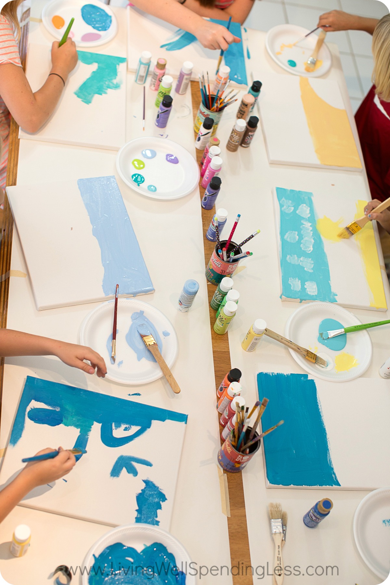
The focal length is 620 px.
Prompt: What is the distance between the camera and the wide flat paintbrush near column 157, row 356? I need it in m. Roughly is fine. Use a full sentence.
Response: The z-distance from the camera to the wide flat paintbrush near column 157, row 356 is 1.41 m.

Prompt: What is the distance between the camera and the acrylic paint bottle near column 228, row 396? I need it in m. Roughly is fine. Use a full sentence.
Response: The z-distance from the camera to the acrylic paint bottle near column 228, row 396 is 1.34 m.

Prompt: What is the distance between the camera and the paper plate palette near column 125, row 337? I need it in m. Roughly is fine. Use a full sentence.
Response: The z-distance from the camera to the paper plate palette near column 125, row 337 is 1.44 m.

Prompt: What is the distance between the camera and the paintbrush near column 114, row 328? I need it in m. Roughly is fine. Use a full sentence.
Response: The z-distance from the camera to the paintbrush near column 114, row 328 is 1.42 m.

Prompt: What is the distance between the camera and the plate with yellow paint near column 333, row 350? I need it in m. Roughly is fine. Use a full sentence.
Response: The z-distance from the camera to the plate with yellow paint near column 333, row 350 is 1.54 m.

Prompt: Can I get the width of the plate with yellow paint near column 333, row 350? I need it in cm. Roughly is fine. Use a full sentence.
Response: The breadth of the plate with yellow paint near column 333, row 350 is about 23 cm.

